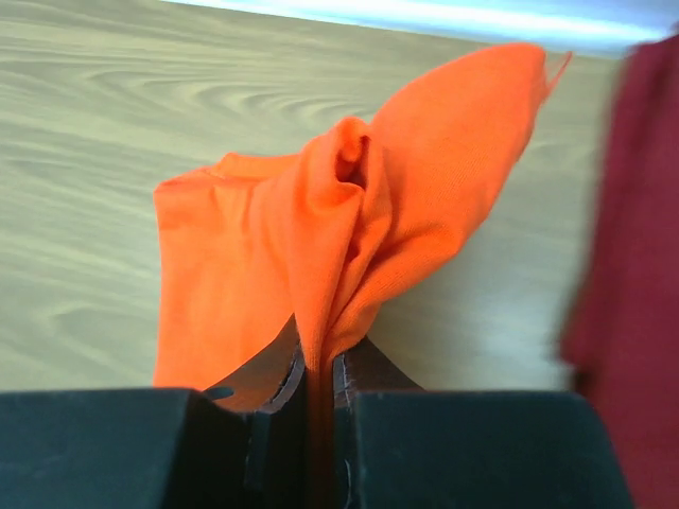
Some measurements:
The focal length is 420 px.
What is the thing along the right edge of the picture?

Dark red fabric

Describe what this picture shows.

A dark gripper is at a bunched-up orange cloth above a wood-grain surface, with dark red fabric off to one side.

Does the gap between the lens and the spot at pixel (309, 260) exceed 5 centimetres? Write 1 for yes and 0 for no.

1

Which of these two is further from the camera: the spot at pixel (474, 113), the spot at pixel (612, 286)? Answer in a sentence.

As for the spot at pixel (474, 113) and the spot at pixel (612, 286), the farther away is the spot at pixel (612, 286).

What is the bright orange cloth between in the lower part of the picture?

The orange cloth is between the two dark jaws of the gripper.

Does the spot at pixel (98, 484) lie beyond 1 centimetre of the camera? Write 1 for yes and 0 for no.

1

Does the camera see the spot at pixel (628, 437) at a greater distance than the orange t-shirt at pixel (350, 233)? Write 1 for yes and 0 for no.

1

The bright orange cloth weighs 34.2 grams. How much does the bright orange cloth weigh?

The bright orange cloth weighs 34.2 grams.

